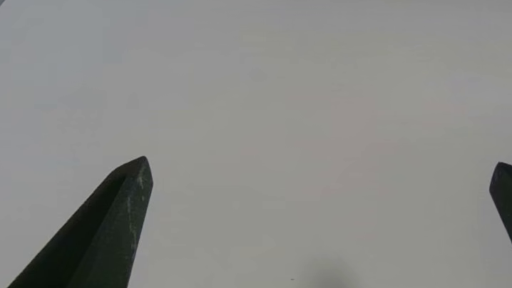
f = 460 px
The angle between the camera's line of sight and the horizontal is 42 deg.
